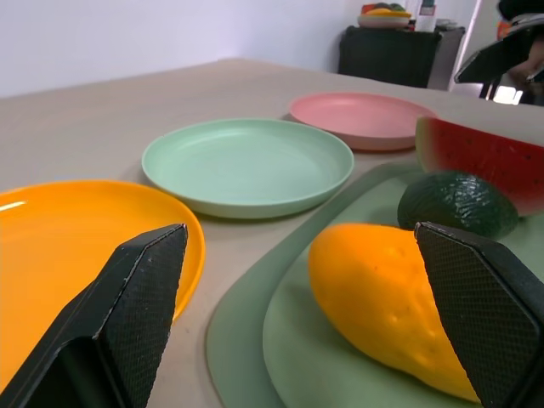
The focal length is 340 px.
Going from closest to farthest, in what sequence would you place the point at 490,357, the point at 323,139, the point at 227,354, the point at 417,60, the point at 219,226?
1. the point at 490,357
2. the point at 227,354
3. the point at 219,226
4. the point at 323,139
5. the point at 417,60

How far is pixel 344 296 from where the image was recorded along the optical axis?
0.441 feet

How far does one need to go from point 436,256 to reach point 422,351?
49 mm

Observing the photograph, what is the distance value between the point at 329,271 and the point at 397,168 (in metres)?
0.220

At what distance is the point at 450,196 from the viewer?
190 millimetres

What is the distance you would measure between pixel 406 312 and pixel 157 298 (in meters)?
0.092

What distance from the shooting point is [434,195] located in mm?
195

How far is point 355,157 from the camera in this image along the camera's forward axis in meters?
0.347

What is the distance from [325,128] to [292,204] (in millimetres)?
170

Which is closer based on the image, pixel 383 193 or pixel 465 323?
pixel 465 323

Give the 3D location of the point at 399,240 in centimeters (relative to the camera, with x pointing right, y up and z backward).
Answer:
(5.6, -1.6, -14.6)

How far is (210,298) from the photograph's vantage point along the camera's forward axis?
7.32 inches

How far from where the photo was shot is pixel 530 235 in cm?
23.7

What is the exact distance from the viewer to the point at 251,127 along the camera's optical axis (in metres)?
0.397

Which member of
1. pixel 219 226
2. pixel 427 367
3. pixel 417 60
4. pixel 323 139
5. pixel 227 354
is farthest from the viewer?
pixel 417 60

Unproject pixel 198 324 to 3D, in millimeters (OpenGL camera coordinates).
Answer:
(-38, -61, -171)

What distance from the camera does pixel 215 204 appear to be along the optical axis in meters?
0.234

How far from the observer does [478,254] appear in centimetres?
7.2

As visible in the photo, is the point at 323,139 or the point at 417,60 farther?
the point at 417,60

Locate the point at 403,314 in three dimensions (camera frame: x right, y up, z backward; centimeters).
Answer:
(4.9, -4.0, -12.4)

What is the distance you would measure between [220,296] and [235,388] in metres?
0.056

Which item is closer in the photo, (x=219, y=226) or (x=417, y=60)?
(x=219, y=226)

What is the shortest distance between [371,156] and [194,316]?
25.3cm
